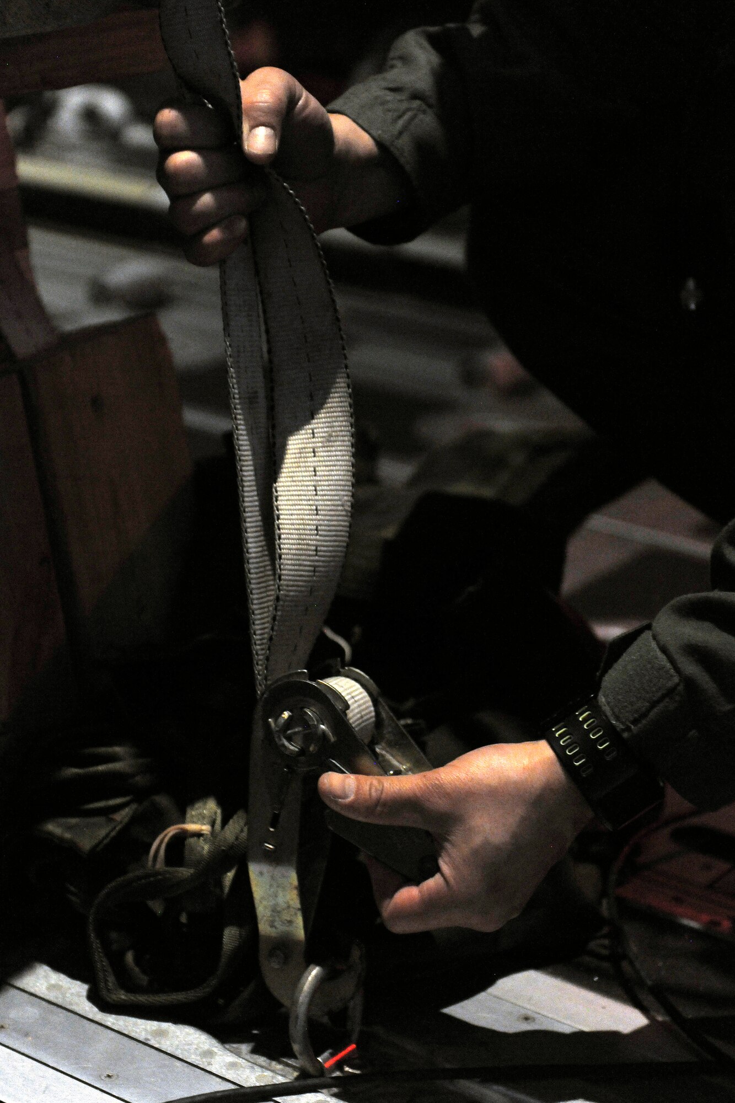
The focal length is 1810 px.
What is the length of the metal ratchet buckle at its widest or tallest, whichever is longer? approximately 22.2 cm
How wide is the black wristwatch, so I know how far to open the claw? approximately 3.6 cm
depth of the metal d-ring approximately 100.9 cm
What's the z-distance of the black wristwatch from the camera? approximately 98.1 cm
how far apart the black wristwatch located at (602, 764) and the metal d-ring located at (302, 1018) approximately 22.0 cm
